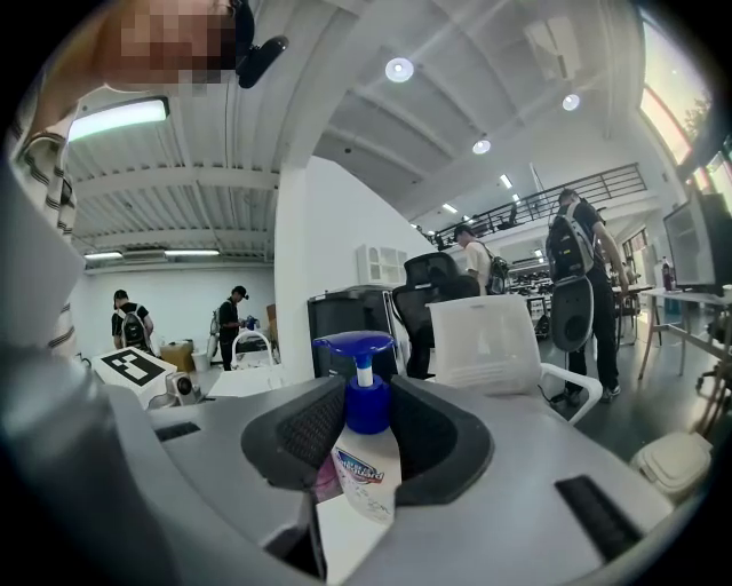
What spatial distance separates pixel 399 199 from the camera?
647.6 centimetres

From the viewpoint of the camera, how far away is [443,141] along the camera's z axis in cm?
416.0

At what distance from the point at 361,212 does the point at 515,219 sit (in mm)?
4704

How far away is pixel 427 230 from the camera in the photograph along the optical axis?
709.2 cm

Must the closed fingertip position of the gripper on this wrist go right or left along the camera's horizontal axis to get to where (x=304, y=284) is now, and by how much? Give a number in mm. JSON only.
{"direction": "left", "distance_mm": 521}

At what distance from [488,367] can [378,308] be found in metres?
0.781

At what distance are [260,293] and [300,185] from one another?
320.7 cm

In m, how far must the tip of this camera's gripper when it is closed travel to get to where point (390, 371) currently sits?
1.244

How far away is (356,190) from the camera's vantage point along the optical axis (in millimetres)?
2912

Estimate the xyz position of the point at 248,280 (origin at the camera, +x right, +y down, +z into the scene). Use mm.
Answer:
(-2844, -254, 3699)

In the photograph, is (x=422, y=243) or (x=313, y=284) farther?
(x=422, y=243)

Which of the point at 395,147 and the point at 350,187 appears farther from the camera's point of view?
the point at 395,147

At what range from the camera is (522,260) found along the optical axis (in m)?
4.352

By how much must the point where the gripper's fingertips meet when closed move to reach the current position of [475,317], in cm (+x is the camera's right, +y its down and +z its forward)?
(48.1, 6.1, 57.4)

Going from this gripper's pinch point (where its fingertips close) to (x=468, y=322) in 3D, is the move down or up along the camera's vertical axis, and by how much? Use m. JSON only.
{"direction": "down", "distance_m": 0.080}

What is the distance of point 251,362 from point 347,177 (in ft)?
10.518

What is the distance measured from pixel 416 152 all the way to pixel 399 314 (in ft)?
19.958

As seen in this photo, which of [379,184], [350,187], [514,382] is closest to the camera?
[514,382]

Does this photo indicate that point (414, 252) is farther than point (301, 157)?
Yes

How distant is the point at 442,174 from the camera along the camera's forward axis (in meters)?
5.294

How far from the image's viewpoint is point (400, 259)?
298.6 centimetres

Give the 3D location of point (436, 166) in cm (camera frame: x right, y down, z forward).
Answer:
(251.8, -453.0, 522.2)

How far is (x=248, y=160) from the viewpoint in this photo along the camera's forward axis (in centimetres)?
141.4

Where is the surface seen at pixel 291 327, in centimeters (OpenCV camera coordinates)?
(-61.8, 29.7, 133.0)

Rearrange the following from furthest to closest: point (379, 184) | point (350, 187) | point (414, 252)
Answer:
point (379, 184)
point (414, 252)
point (350, 187)

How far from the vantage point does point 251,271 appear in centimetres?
374.8

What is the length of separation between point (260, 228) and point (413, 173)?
5.473 metres
